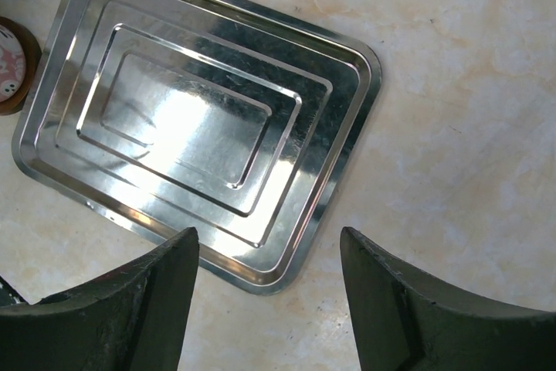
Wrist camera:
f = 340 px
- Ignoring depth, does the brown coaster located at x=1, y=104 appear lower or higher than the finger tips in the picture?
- In the picture, the brown coaster located at x=1, y=104 appears higher than the finger tips.
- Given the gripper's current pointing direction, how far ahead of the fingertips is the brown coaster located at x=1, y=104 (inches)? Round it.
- 9 in.
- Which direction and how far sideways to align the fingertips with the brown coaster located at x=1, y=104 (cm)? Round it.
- It's 31 cm left.
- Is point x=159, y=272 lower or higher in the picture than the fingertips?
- Point x=159, y=272 is lower in the picture.
